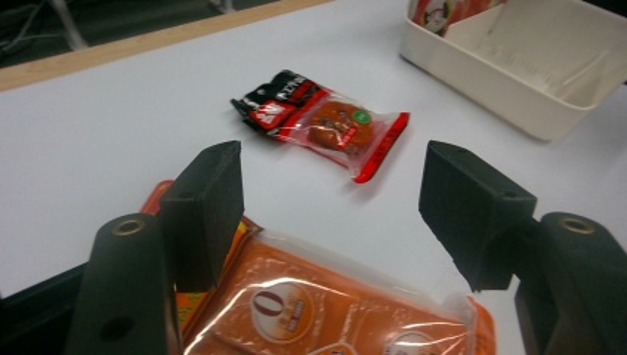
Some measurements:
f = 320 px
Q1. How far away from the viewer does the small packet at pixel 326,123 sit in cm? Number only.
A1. 29.1

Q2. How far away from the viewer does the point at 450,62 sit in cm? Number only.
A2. 36.2

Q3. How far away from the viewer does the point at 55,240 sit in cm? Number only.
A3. 21.7

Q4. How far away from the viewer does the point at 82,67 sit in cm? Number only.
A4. 34.5

